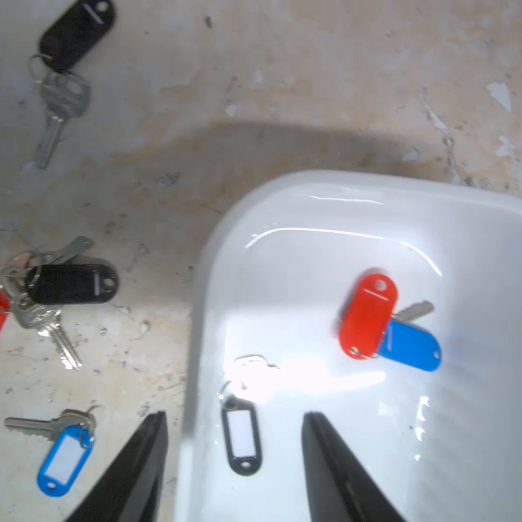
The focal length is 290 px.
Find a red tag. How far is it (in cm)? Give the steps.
Pixel: (367, 318)
Opposite edges: (352, 357), (383, 275)
Apparent size = sqrt((383 - 352)^2 + (357 - 275)^2) = 88 px
Actual size ≈ 4.9 cm
Distance from the camera = focal length * actual size / apparent size = 290 * 4.9 / 88 = 16.1 cm
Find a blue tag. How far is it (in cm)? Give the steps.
Pixel: (68, 455)
Opposite edges: (46, 494), (83, 428)
Apparent size = sqrt((83 - 46)^2 + (494 - 428)^2) = 76 px
Actual size ≈ 4.8 cm
Distance from the camera = focal length * actual size / apparent size = 290 * 4.8 / 76 = 18.3 cm
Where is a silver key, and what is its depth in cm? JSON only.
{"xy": [65, 89], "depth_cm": 16.4}
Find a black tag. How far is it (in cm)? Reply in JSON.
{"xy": [88, 18], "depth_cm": 16.0}
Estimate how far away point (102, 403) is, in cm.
18.0
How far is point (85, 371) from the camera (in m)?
0.18
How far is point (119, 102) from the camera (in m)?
0.17
